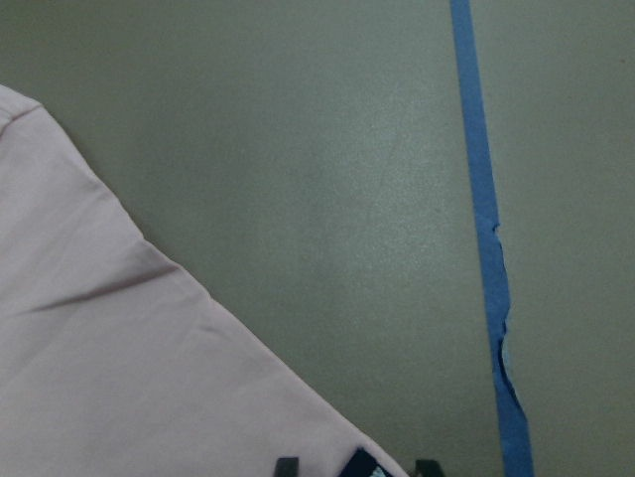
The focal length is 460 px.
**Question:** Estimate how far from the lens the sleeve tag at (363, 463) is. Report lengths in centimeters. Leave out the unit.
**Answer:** 15.5

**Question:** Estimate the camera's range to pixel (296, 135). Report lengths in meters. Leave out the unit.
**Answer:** 0.208

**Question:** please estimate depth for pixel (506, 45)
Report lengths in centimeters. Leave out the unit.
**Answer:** 22.8

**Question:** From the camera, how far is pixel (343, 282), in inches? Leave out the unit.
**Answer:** 7.1

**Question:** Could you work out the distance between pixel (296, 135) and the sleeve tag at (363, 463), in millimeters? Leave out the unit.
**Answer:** 136

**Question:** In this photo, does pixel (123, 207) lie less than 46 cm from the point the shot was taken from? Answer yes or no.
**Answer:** Yes

